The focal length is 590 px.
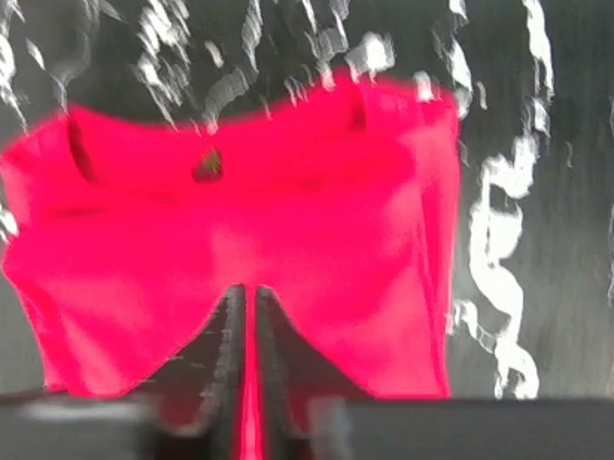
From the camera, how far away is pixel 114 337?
28.1 centimetres

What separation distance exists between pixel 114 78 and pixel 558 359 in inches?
10.68

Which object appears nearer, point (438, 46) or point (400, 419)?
point (400, 419)

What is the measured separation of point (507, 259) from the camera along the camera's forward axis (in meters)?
0.30

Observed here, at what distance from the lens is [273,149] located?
0.29m

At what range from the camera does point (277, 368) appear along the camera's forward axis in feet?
0.30

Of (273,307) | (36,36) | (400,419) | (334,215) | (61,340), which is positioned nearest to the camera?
(400,419)

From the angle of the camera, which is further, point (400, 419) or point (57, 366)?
point (57, 366)

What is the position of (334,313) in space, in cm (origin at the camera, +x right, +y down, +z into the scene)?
(1.2, 3.8, 26.9)

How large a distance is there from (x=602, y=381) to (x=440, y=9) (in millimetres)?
200

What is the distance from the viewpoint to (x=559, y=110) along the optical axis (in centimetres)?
29.3

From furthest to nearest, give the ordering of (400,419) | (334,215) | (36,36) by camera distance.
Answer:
(36,36)
(334,215)
(400,419)

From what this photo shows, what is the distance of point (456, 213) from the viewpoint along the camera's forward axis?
0.30m

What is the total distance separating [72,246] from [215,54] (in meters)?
0.12

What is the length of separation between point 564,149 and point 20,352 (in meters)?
0.31

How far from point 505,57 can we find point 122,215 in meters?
0.20

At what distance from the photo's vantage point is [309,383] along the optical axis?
0.09 m

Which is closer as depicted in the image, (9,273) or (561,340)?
(9,273)

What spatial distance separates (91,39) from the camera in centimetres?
30.9

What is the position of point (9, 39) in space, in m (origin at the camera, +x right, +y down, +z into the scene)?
(-0.168, -0.108, 0.313)

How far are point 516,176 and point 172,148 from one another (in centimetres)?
17.4

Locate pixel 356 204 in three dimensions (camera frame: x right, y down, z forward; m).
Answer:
(0.021, -0.011, 0.259)

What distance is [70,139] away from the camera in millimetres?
298
